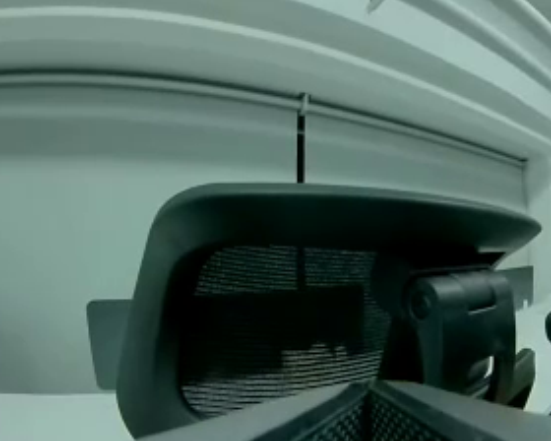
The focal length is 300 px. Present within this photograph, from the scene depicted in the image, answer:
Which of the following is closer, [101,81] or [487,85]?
[101,81]

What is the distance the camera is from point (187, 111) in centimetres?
113.5

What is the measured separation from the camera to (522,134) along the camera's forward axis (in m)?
1.465

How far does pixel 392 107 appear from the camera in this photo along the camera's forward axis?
129.5 cm

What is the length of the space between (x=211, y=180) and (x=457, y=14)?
1.129m

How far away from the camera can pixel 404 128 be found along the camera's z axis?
4.585ft

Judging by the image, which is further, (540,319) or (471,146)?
(471,146)

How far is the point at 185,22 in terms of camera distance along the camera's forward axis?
0.977 metres

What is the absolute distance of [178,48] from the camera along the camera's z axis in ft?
3.273

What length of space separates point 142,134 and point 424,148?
1329mm

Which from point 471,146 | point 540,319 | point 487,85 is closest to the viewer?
point 540,319

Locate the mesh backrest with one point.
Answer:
(292,315)

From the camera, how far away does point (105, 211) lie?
40.33 inches

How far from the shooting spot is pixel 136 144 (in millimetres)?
1074

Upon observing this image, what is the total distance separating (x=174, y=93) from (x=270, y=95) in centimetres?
37.7

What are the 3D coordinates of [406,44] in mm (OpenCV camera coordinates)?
(514, -767, 1086)

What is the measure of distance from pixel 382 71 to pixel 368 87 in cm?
11.4

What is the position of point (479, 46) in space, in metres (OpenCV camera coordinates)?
(1.032, -0.982, 1.238)
